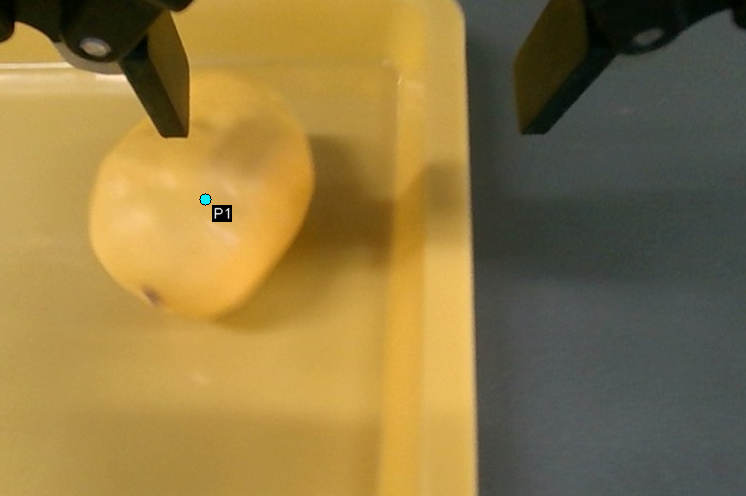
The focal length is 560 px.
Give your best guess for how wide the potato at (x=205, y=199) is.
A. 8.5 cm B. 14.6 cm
A.
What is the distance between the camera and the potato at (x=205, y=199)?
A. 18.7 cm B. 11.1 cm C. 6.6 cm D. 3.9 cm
A.
